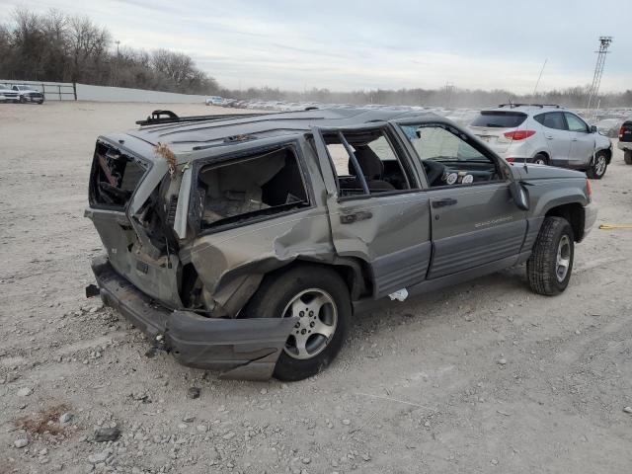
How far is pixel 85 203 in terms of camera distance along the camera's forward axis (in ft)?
27.9

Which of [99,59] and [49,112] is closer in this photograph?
[49,112]

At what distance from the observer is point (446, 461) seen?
2967 millimetres

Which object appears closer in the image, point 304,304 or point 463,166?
point 304,304

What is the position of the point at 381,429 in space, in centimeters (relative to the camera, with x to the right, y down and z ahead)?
(39, 113, 323)

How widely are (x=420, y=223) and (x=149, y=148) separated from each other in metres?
2.00

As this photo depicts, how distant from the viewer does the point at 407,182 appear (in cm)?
418

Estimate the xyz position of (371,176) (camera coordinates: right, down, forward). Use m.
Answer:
(0.47, -0.51, 4.59)

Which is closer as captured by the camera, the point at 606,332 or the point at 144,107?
the point at 606,332

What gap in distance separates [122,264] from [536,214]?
3607 mm

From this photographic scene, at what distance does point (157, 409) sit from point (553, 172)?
4112 millimetres

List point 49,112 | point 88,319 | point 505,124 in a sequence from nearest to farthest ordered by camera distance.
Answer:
point 88,319
point 505,124
point 49,112

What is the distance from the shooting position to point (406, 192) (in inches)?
161

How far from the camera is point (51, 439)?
10.0ft

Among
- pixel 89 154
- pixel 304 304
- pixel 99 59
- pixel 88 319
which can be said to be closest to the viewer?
pixel 304 304

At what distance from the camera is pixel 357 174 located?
4.00m

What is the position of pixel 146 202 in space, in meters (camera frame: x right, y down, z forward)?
(-1.01, -0.20, 3.28)

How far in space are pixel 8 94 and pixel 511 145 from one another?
40819 mm

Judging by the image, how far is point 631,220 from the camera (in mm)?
8945

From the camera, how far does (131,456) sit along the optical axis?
2.95 m

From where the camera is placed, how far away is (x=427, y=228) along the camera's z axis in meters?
4.18

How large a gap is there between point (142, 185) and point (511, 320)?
3313mm

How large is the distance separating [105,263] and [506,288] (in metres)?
3.81
